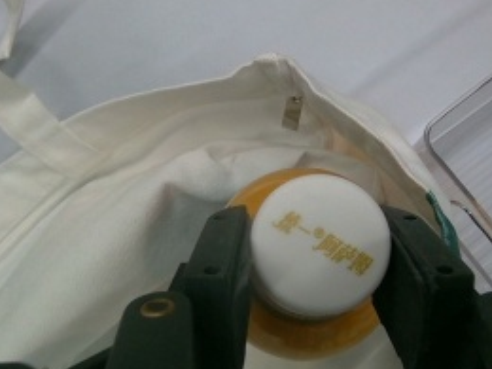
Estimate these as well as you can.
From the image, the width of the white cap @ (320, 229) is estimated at 1.2in.
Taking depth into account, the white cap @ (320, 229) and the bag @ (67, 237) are 4.9in apart.
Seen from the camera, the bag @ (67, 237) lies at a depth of 6.7in.
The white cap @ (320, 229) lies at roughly 3.5in from the camera.
